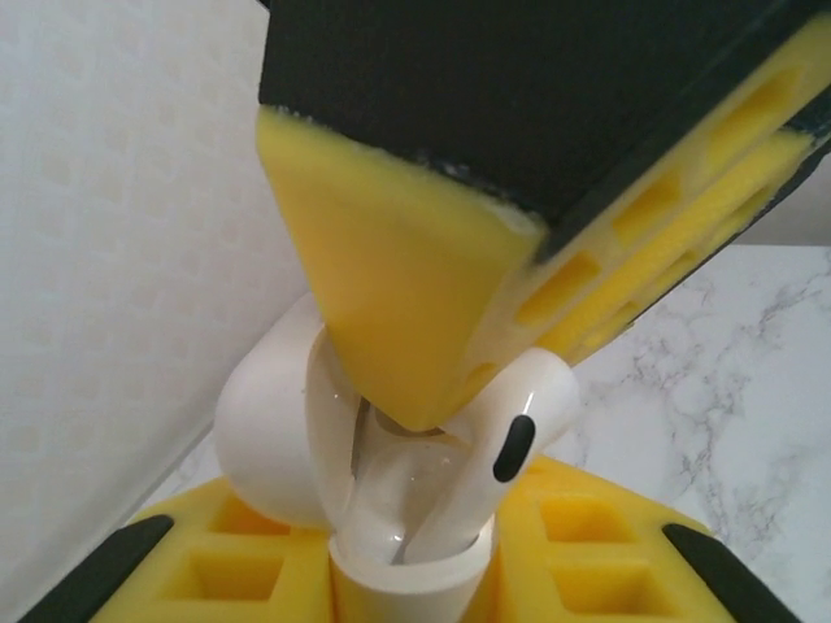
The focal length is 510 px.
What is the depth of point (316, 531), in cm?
6.0
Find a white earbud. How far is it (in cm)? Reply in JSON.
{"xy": [526, 408], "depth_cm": 6.0}
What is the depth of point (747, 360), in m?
0.434
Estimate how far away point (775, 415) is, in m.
0.387
